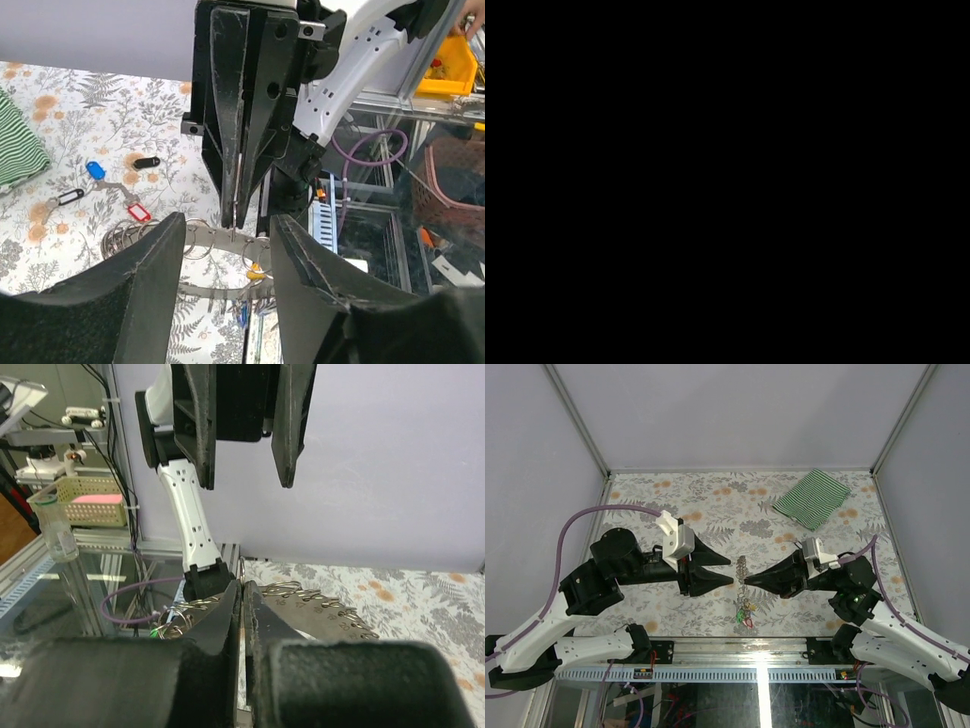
In camera coordinates, the spot at pixel [47, 204] has a depth of 616 mm.
In camera coordinates, the spot at pixel [89, 227] has a depth of 595 mm.
In camera coordinates, the spot at pixel [7, 123] has a depth of 701 mm.
In camera coordinates, the spot at pixel [368, 7] has a depth of 385 mm.
In camera coordinates, the spot at pixel [354, 27] has a depth of 379 mm.
